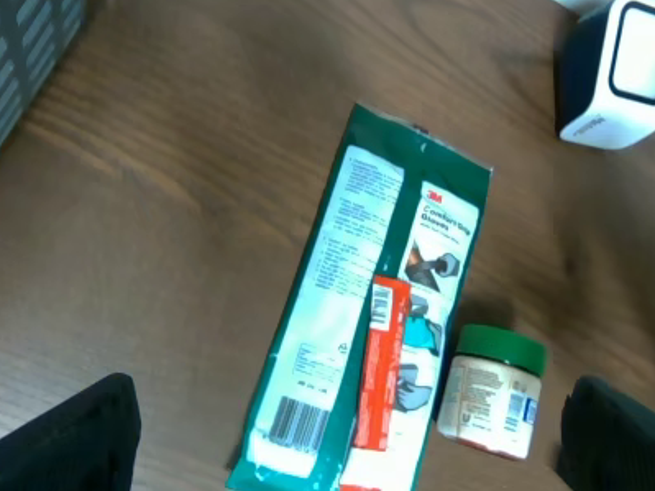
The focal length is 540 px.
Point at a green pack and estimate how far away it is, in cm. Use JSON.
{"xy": [403, 199], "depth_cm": 43.2}
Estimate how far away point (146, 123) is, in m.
0.383
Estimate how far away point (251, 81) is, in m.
0.418
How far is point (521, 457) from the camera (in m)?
0.370
